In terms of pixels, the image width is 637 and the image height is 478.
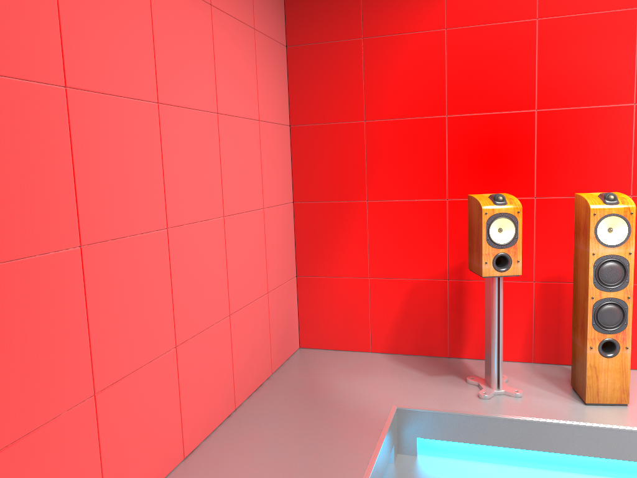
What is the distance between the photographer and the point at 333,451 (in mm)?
2394

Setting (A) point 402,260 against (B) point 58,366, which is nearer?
(B) point 58,366

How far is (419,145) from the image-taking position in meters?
3.37

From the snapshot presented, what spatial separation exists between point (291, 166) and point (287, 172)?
94mm

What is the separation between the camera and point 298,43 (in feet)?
11.5

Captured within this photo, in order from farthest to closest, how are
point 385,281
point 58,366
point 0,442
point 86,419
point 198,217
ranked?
point 385,281 → point 198,217 → point 86,419 → point 58,366 → point 0,442

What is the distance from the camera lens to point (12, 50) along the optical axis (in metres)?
1.52

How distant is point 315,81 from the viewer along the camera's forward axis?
3.51m

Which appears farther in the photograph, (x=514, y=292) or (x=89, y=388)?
(x=514, y=292)

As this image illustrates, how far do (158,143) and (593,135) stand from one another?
2.35 metres

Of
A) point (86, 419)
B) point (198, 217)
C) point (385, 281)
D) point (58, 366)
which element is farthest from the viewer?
point (385, 281)

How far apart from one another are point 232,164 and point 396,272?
4.30 ft

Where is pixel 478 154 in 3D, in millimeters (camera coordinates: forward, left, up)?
(3274, -947, 504)

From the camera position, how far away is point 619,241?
2.62 metres

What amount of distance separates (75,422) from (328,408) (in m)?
1.38

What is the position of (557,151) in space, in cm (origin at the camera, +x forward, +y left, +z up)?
(314, -136, 50)

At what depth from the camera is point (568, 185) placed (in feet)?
10.3

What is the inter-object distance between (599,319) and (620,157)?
0.97 metres

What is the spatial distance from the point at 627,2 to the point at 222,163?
231cm

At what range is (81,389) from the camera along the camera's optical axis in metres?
1.78

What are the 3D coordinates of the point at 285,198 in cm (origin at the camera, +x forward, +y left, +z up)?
(353, 21, 26)

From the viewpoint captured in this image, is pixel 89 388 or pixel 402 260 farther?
pixel 402 260

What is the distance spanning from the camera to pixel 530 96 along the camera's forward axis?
3.15 meters
